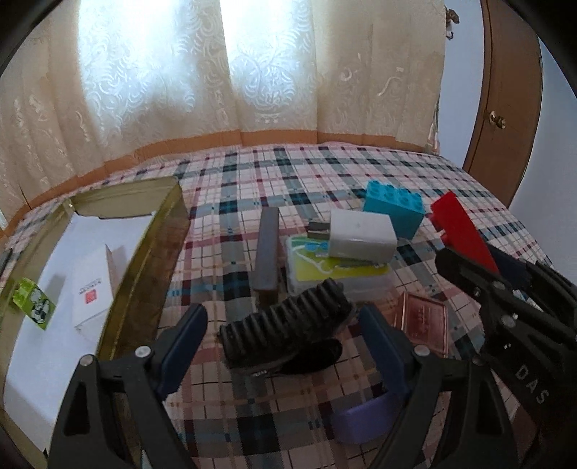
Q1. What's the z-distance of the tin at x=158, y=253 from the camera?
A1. That's 14.7 centimetres.

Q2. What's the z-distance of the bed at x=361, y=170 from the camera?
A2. That's 32.6 centimetres.

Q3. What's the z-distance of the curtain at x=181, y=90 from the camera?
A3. That's 27.3 centimetres.

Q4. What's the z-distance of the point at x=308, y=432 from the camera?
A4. That's 9.1 centimetres.

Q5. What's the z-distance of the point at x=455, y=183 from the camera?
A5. That's 33.7 centimetres.

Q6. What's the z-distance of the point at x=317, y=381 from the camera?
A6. That's 11.5 centimetres.

